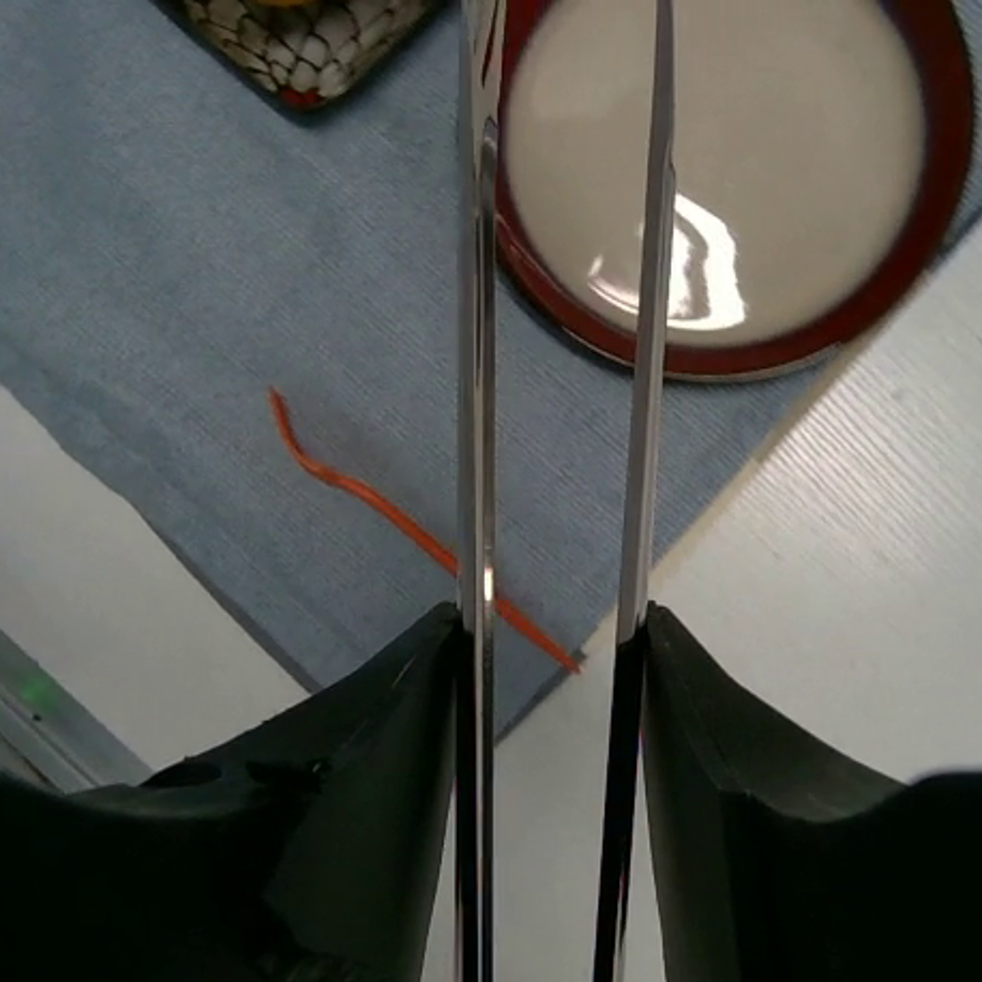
From the fingertips, the distance to the round plate at (824, 138) comes to 278 mm.
